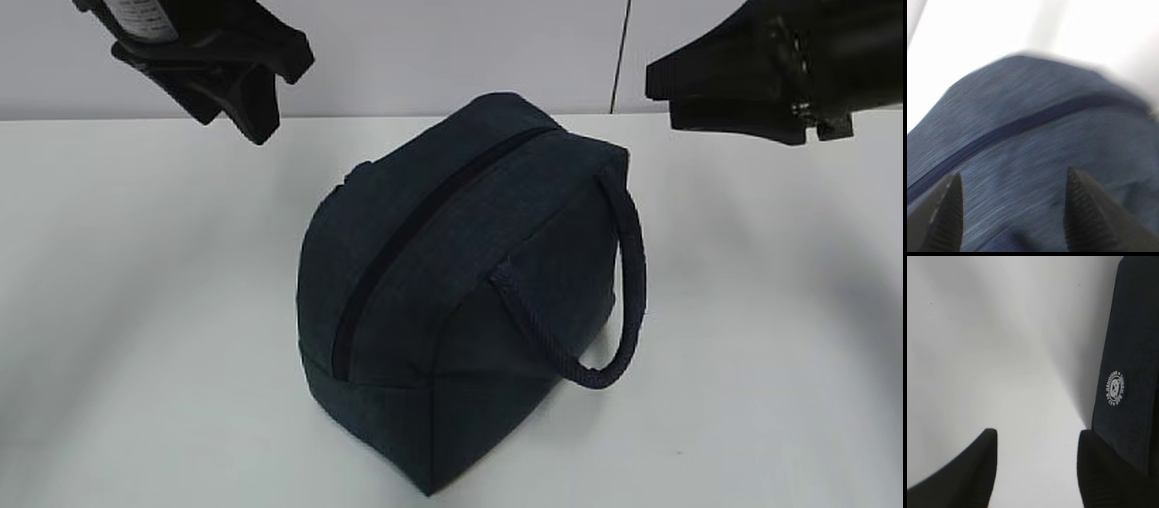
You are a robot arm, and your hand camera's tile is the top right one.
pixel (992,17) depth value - 622 millimetres
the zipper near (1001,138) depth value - 194 millimetres
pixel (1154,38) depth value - 377 millimetres
